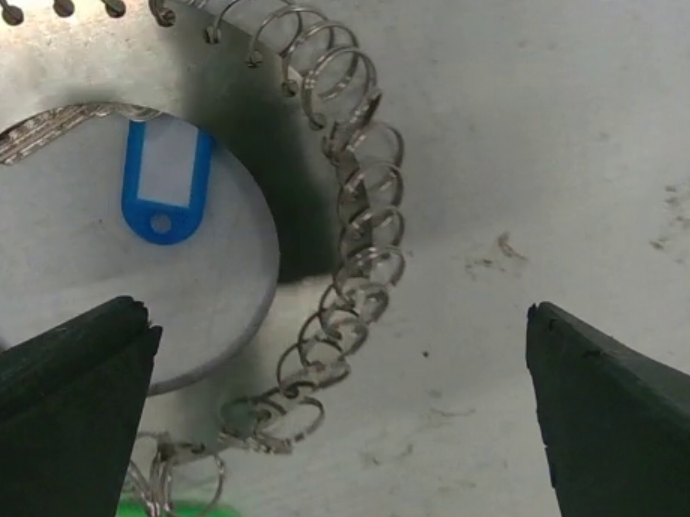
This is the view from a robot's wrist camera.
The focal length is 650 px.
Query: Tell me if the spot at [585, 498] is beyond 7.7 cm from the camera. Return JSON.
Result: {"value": true}
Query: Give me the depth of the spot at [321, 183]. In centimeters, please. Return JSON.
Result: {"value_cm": 18.3}
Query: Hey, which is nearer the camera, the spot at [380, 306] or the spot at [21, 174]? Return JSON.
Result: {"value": "spot at [21, 174]"}
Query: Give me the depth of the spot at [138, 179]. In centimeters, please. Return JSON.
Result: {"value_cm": 17.4}
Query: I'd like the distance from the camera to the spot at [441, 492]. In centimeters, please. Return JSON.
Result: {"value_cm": 23.3}
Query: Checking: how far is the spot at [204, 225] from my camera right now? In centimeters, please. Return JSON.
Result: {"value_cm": 18.3}
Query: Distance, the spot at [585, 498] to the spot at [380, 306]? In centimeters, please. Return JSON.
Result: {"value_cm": 10.1}
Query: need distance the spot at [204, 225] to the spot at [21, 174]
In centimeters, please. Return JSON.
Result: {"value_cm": 4.8}
